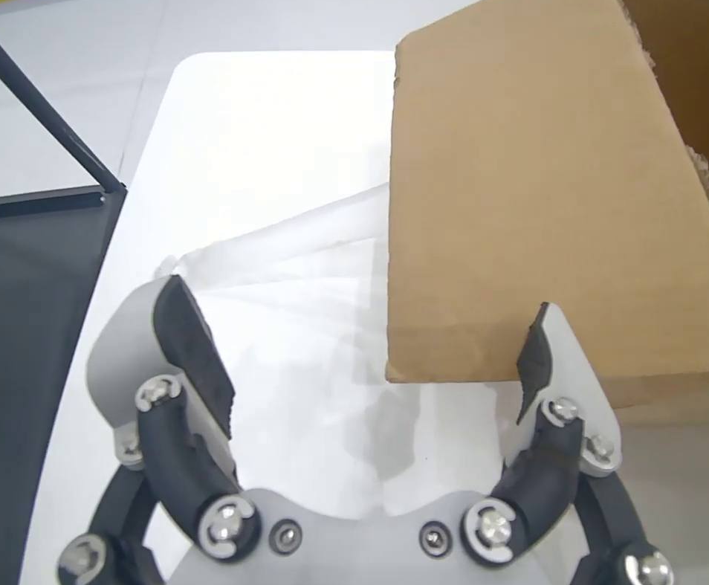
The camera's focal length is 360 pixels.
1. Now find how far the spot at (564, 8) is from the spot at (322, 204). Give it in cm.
~20.7 centimeters
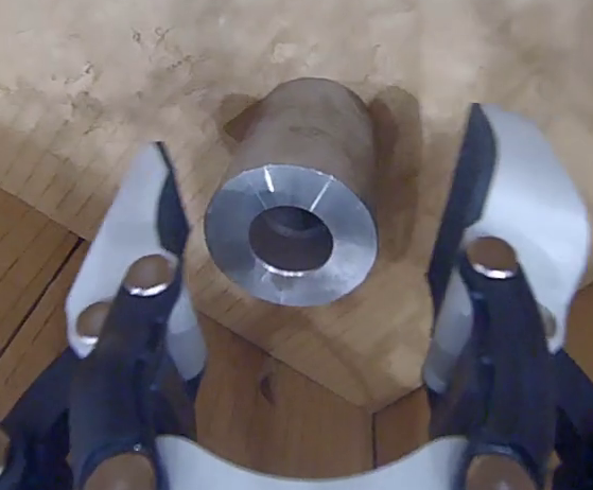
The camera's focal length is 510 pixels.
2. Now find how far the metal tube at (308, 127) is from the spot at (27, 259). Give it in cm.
~11.0 centimeters
